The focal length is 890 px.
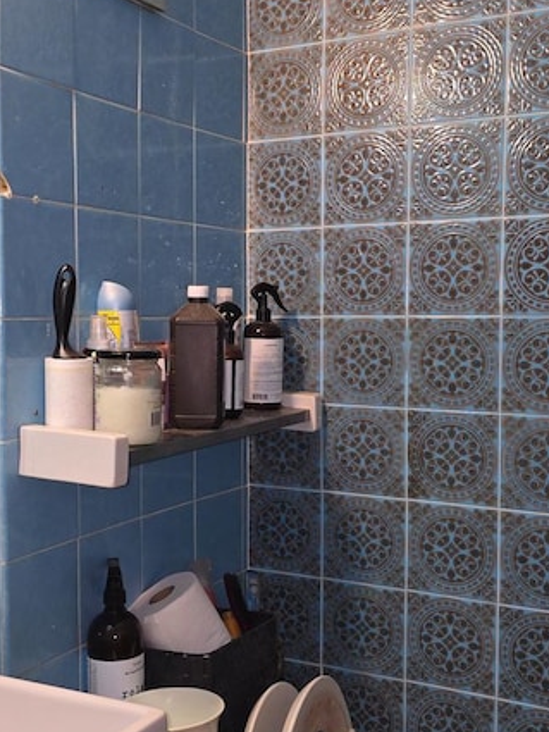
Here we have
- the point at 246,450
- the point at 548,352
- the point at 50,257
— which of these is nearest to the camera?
the point at 50,257

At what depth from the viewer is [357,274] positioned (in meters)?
1.59

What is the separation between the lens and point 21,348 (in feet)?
3.81

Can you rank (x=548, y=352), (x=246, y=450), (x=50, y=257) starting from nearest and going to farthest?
(x=50, y=257) < (x=548, y=352) < (x=246, y=450)

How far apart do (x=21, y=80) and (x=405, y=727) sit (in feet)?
4.10

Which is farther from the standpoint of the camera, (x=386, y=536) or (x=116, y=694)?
(x=386, y=536)

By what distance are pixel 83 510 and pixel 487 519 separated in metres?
0.68

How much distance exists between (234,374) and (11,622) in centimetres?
54

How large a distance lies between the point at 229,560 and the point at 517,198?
83 cm

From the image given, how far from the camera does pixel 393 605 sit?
1600 mm

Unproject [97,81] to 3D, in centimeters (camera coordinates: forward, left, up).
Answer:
(129, 26, 42)

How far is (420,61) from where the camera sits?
4.98ft

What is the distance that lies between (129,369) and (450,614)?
741mm

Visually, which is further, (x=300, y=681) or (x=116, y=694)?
(x=300, y=681)

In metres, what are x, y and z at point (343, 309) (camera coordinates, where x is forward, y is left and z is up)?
(1.61, -0.12, 0.10)

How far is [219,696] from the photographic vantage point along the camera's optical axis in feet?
4.32

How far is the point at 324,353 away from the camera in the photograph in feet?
5.37

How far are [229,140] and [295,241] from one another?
22 centimetres

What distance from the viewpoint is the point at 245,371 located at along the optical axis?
1559mm

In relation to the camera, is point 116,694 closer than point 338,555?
Yes

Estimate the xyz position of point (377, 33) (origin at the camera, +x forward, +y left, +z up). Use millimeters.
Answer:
(1547, -180, 583)

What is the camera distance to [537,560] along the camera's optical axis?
148 centimetres

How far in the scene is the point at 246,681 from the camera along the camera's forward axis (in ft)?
4.64
